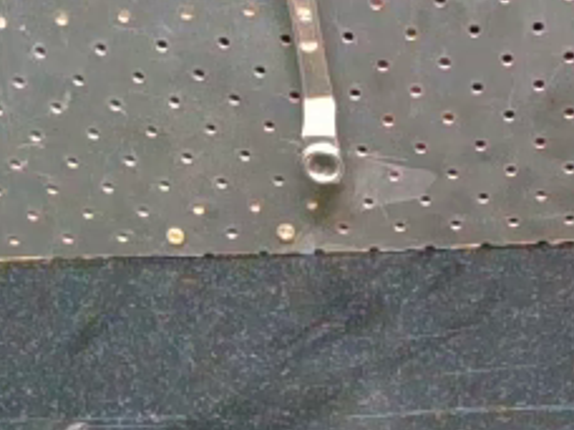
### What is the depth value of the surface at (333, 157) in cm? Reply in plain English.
Depth: 36 centimeters.

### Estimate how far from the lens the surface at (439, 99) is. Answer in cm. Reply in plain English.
Close to 34 centimeters.

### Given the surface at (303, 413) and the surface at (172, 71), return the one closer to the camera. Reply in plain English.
The surface at (303, 413) is closer to the camera.

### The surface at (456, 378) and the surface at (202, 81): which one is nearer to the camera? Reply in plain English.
The surface at (456, 378).

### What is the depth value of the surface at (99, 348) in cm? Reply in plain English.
It's roughly 36 centimeters from the lens.

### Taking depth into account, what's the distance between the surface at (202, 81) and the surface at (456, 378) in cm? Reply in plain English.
~16 centimeters

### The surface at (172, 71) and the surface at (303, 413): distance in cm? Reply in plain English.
About 15 centimeters apart.

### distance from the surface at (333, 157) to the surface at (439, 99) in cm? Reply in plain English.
Estimated: 5 centimeters.

